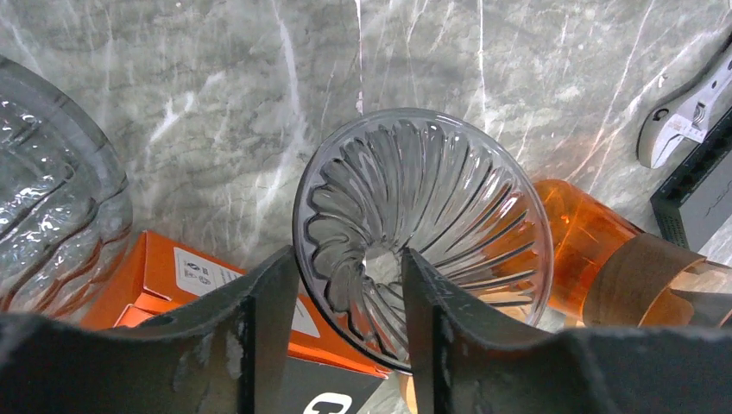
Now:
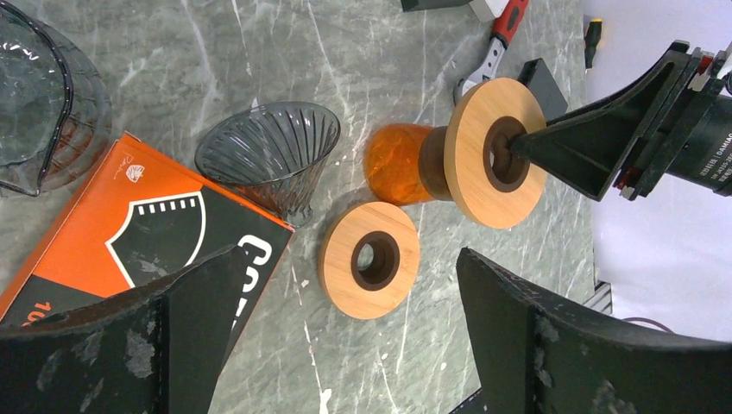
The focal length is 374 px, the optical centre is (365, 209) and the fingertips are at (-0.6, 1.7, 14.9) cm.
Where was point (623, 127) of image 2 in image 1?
out of view
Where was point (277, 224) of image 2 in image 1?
[365, 373]
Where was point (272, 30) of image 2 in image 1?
[410, 34]
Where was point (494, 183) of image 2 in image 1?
out of view
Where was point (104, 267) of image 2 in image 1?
out of view
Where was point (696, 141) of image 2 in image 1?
out of view
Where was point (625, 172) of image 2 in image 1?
out of view
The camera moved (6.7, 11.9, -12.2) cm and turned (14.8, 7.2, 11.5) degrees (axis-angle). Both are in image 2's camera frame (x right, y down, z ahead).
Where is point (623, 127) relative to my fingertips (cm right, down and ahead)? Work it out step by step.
Match in image 1: out of view, so can't triangulate
Depth by eye ≈ 25.0 cm
Right of the camera ≈ 17.5 cm
Down from the camera ≈ -5.6 cm
Offset = (right, down, depth) − fingertips = (17.5, -5.6, 25.0) − (-0.6, 1.7, 14.9) = (18.1, -7.3, 10.1) cm
If I closed now, would that point be between the fingertips? no
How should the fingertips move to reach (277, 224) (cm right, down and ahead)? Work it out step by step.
Match in image 1: (365, 373)
Lens distortion: small
With the camera's turn undone = (365, 373) rotated by (-14.8, -7.2, -11.5) degrees = (363, 507)
Disparity in y = 507 − 224 = 283 px
Pixels from centre = 507 − 209 = 298 px
Depth = (focal length × move down − pixels from centre × move ahead) ÷ disparity = (374 × 11.9 − 298 × (-12.2)) ÷ 283 = (4450.6 − (-3635.6)) ÷ 283 = 8086.2 ÷ 283 = 28.6 cm
Right of the camera = (x − centre x) × depth ÷ focal length = (277 − 365) × 28.6 ÷ 374 = -6.7 cm
Down from the camera = (y − centre y) × depth ÷ focal length = (224 − 209) × 28.6 ÷ 374 = 1.1 cm
Offset = (right, down, depth) − fingertips = (-6.7, 1.1, 28.6) − (-0.6, 1.7, 14.9) = (-6.1, -0.6, 13.7) cm
If I closed now, would that point be between the fingertips? no
